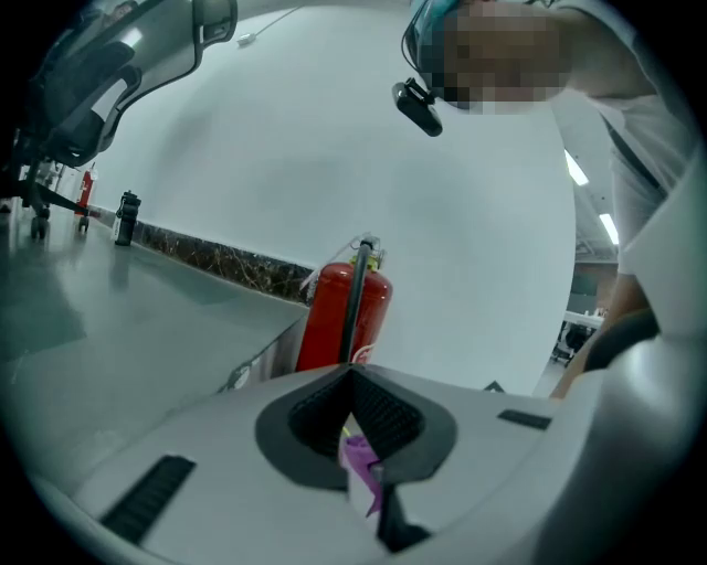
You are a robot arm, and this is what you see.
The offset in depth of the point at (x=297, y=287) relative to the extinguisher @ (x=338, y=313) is 149 mm.
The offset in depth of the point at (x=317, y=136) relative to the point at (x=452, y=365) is -57 mm.
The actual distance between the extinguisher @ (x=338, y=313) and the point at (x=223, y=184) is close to 512 mm.
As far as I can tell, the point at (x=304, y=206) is 386 mm from the camera.
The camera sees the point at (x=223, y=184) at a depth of 375 mm.
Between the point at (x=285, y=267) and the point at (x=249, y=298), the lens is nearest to the point at (x=249, y=298).
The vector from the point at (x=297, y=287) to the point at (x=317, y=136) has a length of 425 mm.
